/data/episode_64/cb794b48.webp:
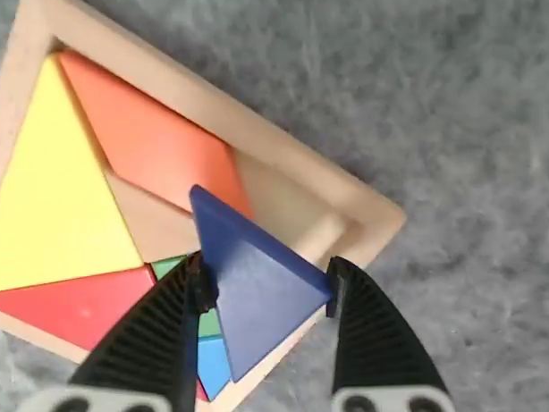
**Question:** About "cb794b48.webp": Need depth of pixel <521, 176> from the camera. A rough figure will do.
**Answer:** 0.13m.

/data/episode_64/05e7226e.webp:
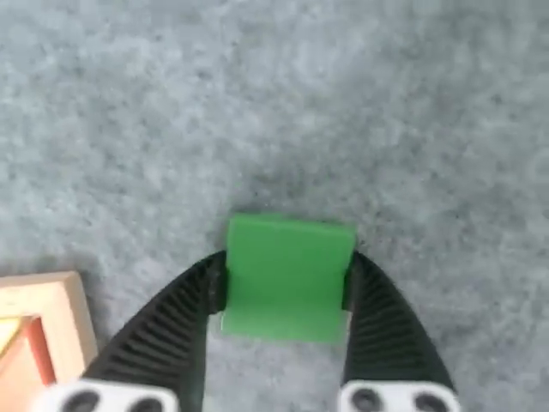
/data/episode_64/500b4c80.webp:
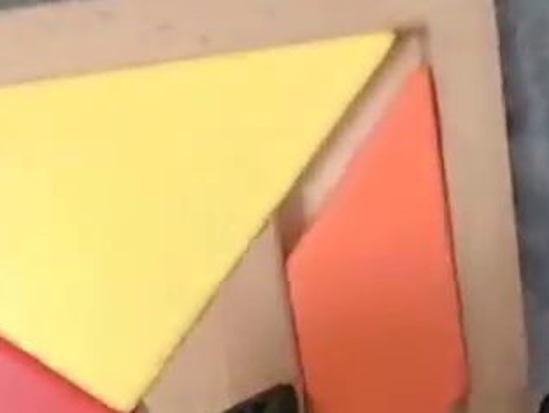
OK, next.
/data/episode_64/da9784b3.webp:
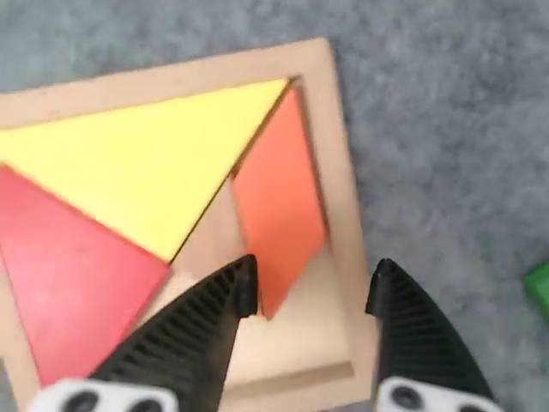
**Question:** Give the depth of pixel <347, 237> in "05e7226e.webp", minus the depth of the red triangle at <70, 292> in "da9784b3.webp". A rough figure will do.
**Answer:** -0.02m.

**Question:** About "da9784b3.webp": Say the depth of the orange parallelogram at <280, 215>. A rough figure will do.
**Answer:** 0.12m.

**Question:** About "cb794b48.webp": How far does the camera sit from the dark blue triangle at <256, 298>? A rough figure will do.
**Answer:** 0.12m.

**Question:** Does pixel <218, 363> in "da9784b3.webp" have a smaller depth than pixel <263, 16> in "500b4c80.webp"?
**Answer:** Yes.

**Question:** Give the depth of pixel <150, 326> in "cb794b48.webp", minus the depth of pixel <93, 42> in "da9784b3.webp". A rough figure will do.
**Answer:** -0.03m.

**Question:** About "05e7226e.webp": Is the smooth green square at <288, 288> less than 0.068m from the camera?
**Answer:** No.

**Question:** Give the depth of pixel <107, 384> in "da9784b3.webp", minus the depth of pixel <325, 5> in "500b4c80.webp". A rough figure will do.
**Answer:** -0.04m.

